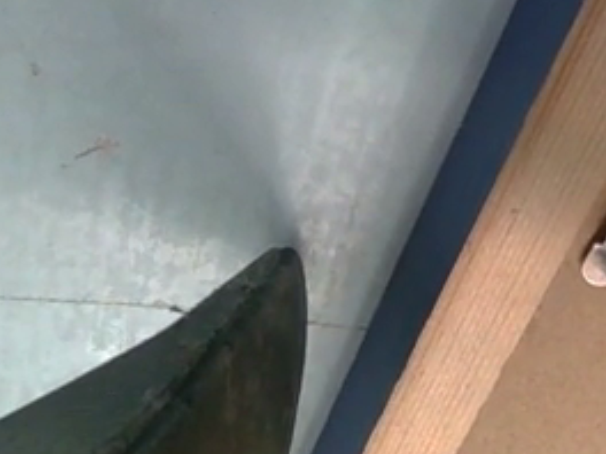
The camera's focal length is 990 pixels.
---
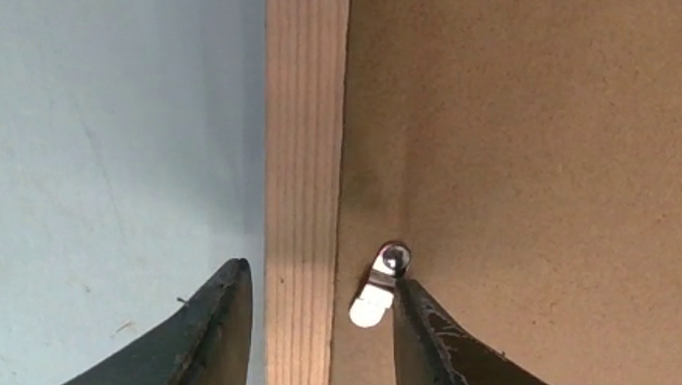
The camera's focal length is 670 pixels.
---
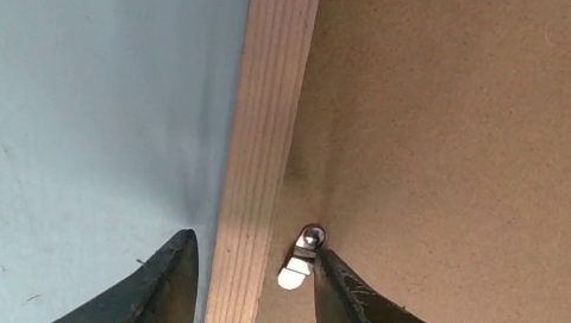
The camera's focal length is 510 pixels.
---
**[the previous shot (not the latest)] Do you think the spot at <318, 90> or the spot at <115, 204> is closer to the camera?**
spot at <318, 90>

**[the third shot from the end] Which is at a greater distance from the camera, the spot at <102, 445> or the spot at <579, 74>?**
spot at <579, 74>

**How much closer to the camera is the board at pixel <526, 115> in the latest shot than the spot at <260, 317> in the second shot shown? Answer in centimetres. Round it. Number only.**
2

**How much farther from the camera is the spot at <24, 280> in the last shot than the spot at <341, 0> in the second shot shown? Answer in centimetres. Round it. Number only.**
4

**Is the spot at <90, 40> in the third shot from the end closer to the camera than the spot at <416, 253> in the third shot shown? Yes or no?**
Yes

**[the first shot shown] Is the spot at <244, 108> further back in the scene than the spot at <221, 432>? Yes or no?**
Yes

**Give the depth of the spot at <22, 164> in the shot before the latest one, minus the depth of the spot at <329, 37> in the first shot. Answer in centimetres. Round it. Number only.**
2

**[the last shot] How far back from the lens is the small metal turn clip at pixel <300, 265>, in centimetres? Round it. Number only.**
15

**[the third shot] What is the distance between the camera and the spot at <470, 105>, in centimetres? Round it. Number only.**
14

